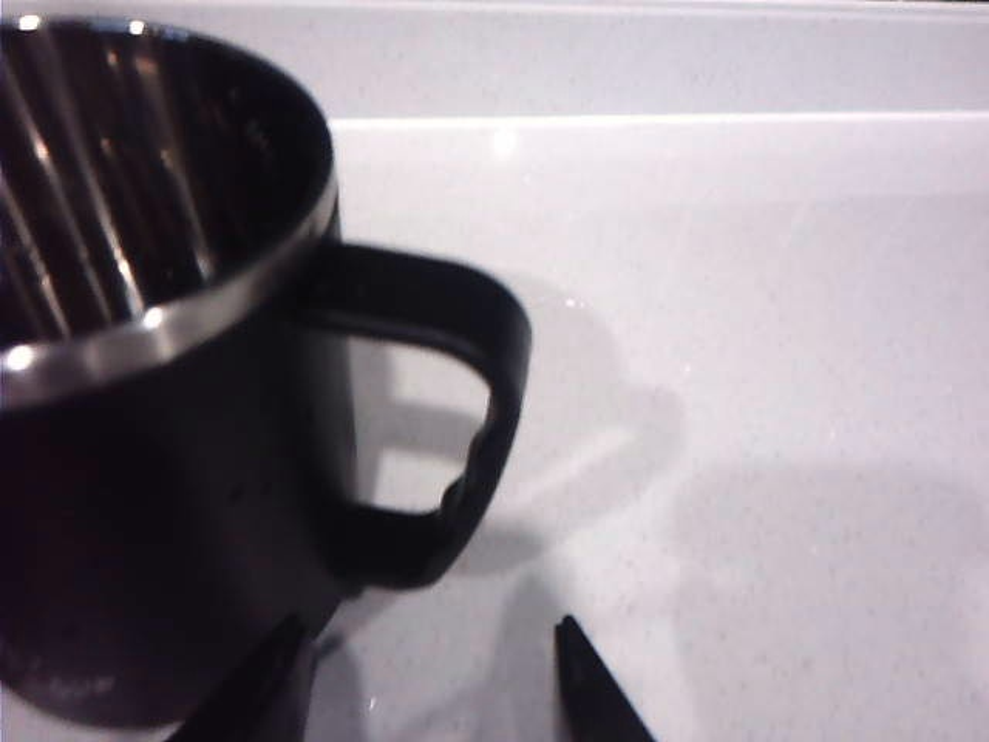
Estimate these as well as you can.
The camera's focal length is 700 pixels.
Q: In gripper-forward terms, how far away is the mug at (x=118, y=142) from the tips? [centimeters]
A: 8.2 centimeters
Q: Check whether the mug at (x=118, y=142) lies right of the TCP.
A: No
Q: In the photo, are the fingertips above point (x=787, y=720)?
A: Yes
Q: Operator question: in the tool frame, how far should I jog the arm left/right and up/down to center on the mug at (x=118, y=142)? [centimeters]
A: Left: 7.1 centimeters, up: 4.6 centimeters
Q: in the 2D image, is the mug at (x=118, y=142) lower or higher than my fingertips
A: Higher
